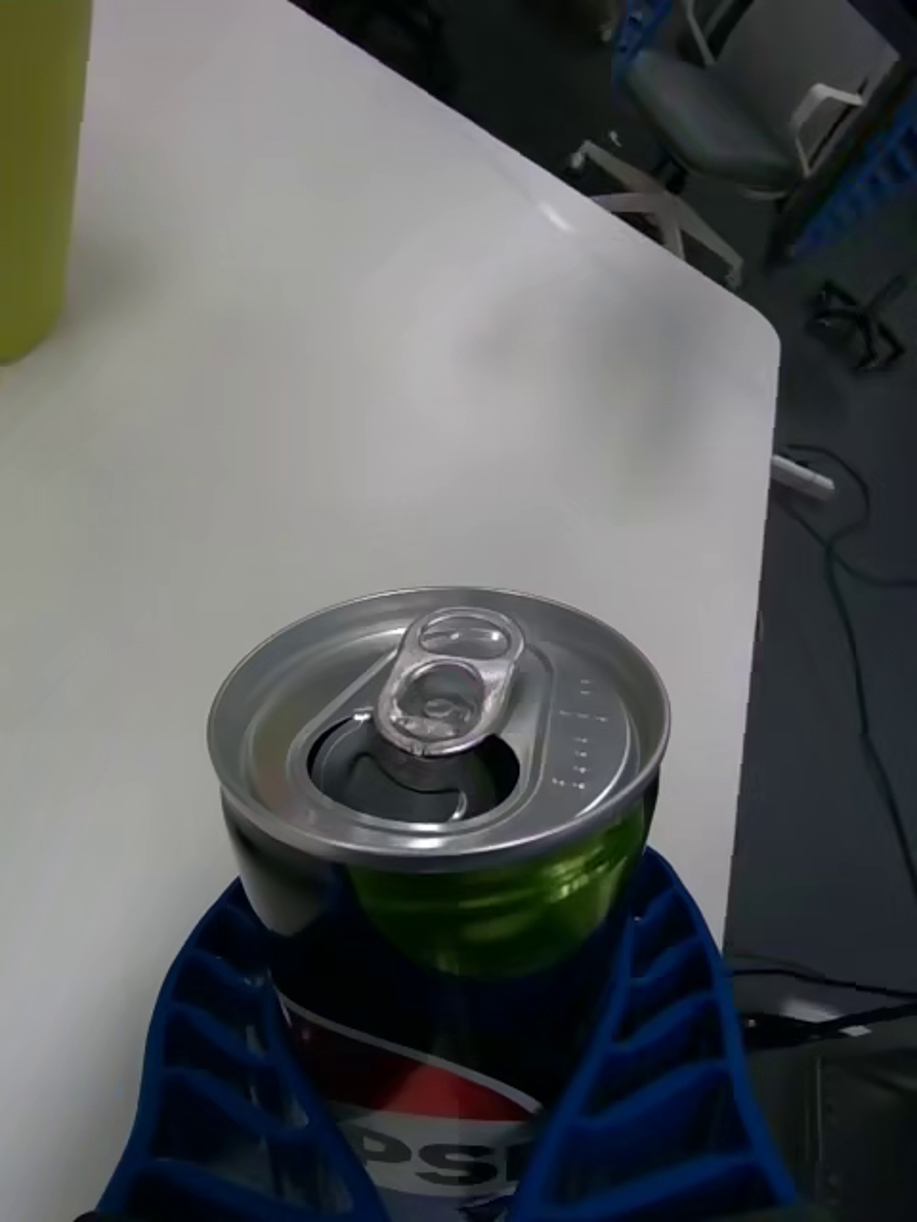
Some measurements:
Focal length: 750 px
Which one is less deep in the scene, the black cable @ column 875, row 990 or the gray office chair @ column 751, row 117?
Comparing how far the black cable @ column 875, row 990 and the gray office chair @ column 751, row 117 are from the camera, the nearer is the black cable.
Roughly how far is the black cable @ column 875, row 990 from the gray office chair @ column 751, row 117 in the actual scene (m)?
The 3D distance between the black cable @ column 875, row 990 and the gray office chair @ column 751, row 117 comes to 2.294 m.
